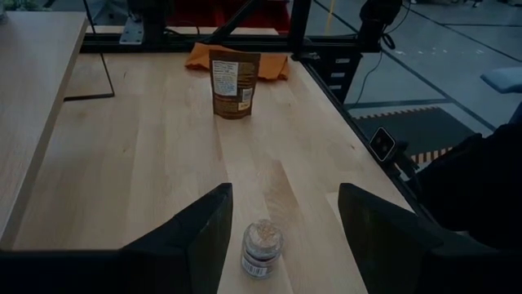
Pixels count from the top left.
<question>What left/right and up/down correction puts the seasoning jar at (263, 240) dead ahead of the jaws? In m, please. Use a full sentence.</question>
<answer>In the wrist camera view, aligning the jaws with the seasoning jar at (263, 240) takes a move of 0.009 m to the left and 0.113 m down.</answer>
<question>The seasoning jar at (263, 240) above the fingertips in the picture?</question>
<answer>No.</answer>
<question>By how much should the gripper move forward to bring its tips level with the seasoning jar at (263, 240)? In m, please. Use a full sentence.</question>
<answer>To be level with the seasoning jar at (263, 240), the gripper must still advance 0.111 m.</answer>
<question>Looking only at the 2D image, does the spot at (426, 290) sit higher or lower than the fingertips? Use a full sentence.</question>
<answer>The spot at (426, 290) is lower in the 2D image.</answer>
